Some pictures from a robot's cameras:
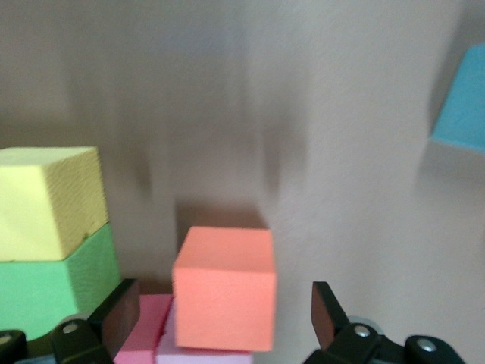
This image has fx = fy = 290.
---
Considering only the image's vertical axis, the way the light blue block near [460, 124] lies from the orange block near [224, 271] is up.
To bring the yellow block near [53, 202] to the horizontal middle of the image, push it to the right.
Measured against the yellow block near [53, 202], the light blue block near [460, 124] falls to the right in the image.
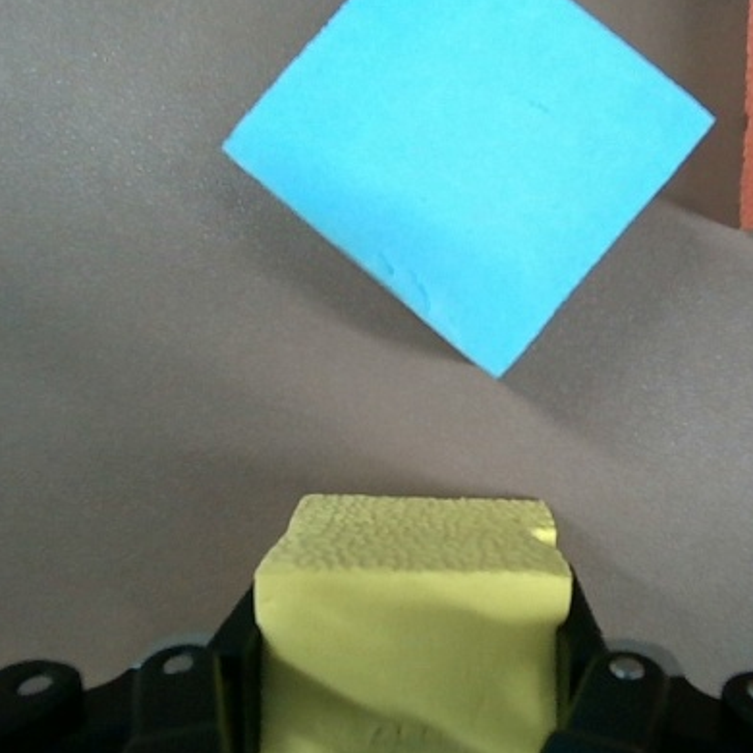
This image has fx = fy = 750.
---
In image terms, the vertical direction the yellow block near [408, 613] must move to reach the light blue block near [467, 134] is up.
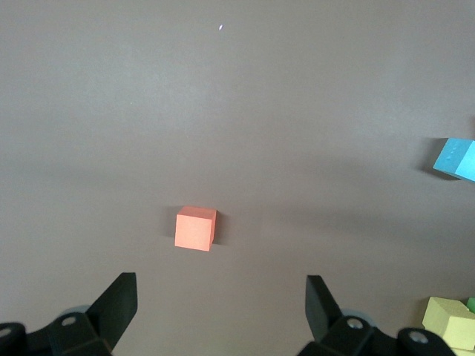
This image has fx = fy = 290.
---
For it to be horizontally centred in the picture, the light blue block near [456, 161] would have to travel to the left.
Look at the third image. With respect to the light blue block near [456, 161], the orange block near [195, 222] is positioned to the left in the frame.
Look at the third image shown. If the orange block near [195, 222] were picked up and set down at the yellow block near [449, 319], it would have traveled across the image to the right.
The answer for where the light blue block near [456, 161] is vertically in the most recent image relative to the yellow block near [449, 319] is up.
